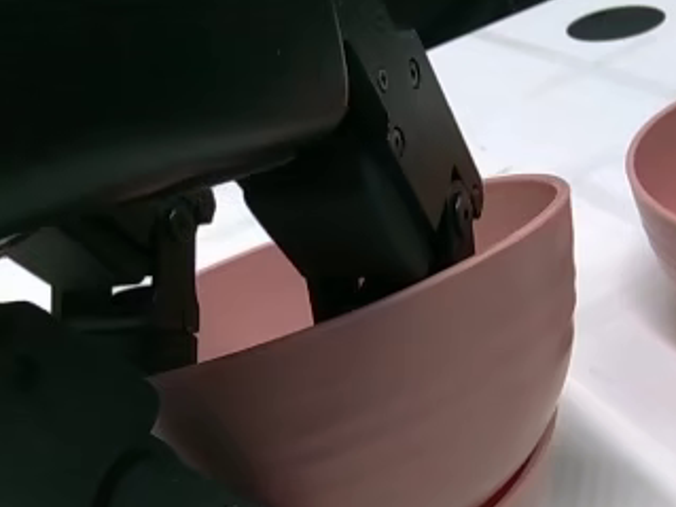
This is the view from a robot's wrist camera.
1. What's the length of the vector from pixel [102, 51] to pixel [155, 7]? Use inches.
0.3
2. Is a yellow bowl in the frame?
No.
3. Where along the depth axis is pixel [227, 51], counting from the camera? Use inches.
3.1
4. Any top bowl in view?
Yes.
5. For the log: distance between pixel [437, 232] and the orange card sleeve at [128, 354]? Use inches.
Orange card sleeve not visible.
